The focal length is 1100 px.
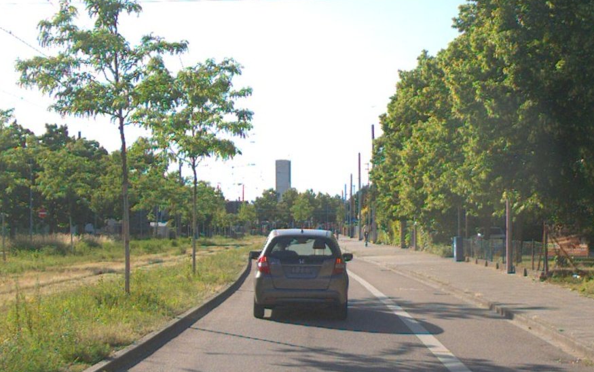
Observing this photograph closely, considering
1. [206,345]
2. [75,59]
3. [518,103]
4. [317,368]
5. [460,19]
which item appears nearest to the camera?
[317,368]

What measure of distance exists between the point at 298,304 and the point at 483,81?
567 inches

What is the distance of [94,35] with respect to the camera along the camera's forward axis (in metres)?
18.8

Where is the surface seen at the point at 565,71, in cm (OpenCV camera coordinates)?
(683, -276, 2791)

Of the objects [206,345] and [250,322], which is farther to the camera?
[250,322]

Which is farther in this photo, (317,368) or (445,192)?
(445,192)

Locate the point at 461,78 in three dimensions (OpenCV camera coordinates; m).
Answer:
(4.68, -2.90, 31.17)

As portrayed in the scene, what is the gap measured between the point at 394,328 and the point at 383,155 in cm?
5366

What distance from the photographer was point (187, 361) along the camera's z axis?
13068 mm

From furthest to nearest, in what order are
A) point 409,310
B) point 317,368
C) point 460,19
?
1. point 460,19
2. point 409,310
3. point 317,368

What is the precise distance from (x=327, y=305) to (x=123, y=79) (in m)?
5.19

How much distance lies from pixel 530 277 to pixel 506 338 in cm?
1519

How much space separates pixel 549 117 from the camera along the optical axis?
2821 centimetres

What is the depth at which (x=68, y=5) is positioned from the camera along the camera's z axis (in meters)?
18.0

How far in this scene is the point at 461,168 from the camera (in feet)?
121

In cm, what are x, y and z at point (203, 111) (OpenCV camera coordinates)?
(-247, -186, 2916)

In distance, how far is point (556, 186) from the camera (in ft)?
96.8

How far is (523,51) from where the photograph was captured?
31048 mm

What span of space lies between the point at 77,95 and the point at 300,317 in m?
5.32

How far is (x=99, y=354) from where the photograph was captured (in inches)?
472

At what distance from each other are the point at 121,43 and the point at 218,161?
466 inches

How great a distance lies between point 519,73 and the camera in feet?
95.2

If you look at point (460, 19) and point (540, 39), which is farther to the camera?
point (460, 19)
